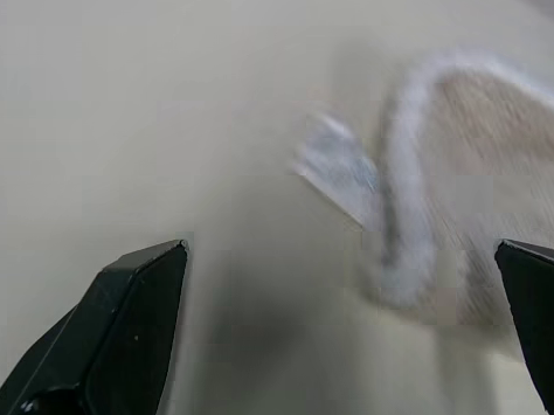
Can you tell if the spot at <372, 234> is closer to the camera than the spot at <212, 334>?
no
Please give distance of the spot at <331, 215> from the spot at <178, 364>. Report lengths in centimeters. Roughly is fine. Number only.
6
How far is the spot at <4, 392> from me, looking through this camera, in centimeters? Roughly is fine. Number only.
6
